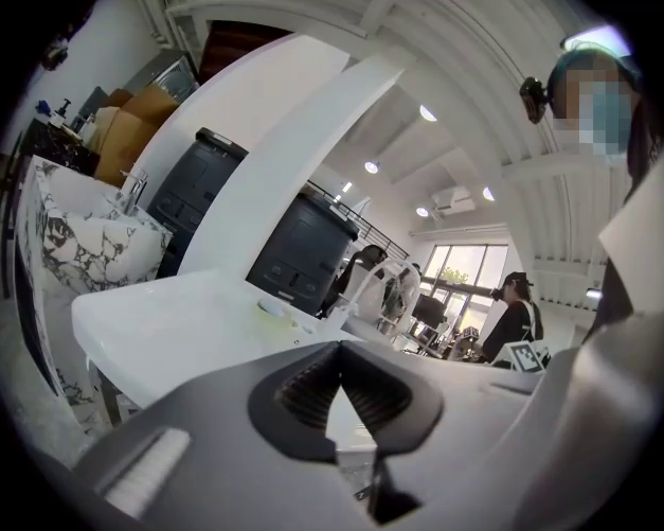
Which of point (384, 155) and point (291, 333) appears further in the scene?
point (384, 155)

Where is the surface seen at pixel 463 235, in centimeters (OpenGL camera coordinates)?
(471.2, 107.9, -476.8)

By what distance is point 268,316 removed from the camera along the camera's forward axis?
1.470 feet

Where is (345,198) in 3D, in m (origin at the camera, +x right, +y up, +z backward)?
(0.504, 2.455, -5.621)

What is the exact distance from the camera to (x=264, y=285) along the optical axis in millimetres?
813

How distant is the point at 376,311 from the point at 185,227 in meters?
1.559

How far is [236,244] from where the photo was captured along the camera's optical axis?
1.657 feet

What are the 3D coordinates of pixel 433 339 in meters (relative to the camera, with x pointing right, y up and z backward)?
(1.763, -1.286, -2.357)

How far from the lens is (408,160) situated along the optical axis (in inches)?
181.81

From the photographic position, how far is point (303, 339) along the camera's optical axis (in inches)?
18.19

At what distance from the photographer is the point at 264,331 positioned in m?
0.418

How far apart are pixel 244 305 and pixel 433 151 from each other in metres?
5.966

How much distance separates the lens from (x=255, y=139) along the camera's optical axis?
4.839 feet

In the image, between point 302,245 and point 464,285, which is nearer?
point 302,245

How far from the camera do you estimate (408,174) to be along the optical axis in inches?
201.28

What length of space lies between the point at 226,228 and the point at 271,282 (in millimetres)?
407

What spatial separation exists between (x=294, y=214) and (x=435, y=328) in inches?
112.95

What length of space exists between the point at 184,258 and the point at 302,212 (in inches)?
23.41

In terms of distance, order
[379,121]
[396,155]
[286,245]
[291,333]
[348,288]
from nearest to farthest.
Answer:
[291,333]
[286,245]
[348,288]
[379,121]
[396,155]

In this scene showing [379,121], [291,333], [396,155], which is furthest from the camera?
[396,155]

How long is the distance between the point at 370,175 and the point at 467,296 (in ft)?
17.578

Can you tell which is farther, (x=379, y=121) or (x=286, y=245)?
(x=379, y=121)

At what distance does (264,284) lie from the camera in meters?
0.812
